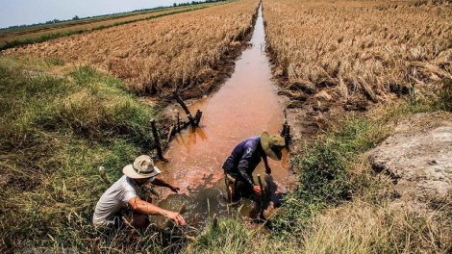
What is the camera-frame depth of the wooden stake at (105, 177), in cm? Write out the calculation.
Opposite edges: (99, 166), (108, 186)
Real size parallel to the image plane ≈ 32.6 cm
Apparent size = √((108 - 99)² + (186 - 166)²) = 22 px
Focal length ≈ 230 px
Depth = focal length · real size / apparent size = 230 · 32.6 / 22 = 340.8 cm
